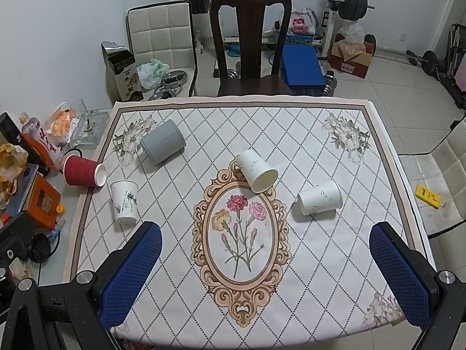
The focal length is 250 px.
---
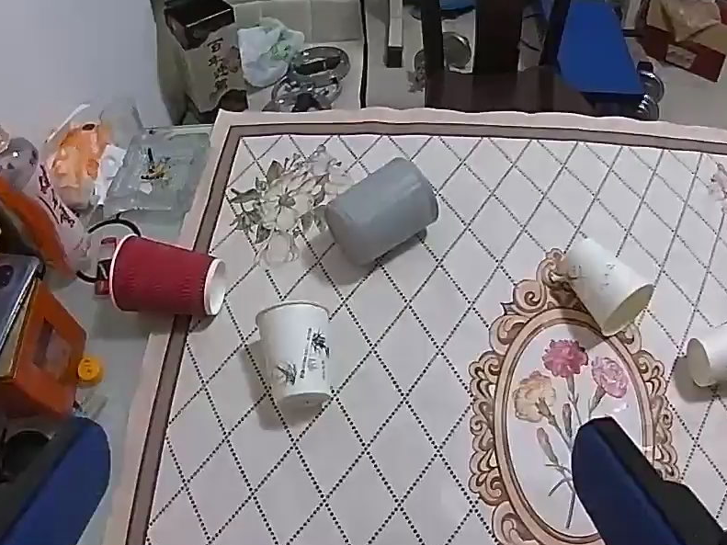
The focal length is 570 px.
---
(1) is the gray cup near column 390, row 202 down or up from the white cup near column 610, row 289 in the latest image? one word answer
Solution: up
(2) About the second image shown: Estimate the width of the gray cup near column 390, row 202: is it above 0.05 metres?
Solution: yes
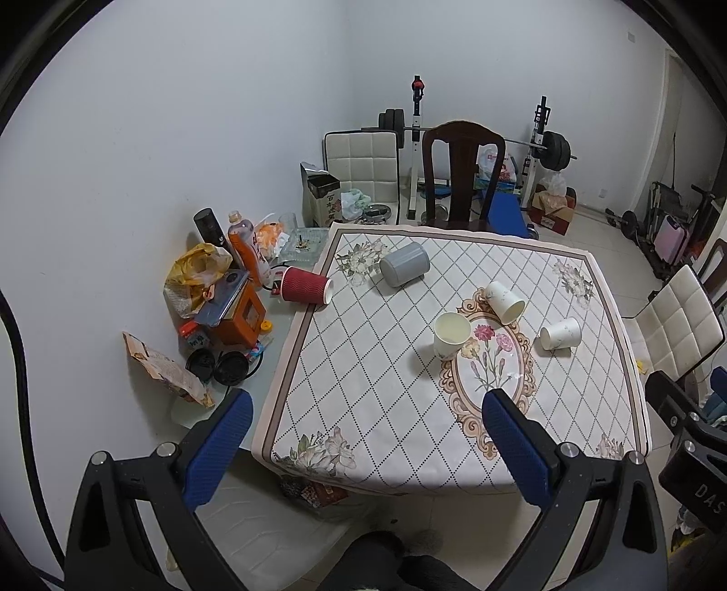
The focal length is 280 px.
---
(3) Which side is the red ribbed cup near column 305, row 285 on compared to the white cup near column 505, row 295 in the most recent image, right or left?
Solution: left
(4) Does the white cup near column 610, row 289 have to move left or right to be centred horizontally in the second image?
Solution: left
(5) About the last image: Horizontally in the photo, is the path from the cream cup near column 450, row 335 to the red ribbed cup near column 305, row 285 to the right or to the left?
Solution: left
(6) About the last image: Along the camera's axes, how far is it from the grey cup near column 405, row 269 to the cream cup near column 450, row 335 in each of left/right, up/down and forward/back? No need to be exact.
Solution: right 0.07 metres, down 0.14 metres, back 0.15 metres
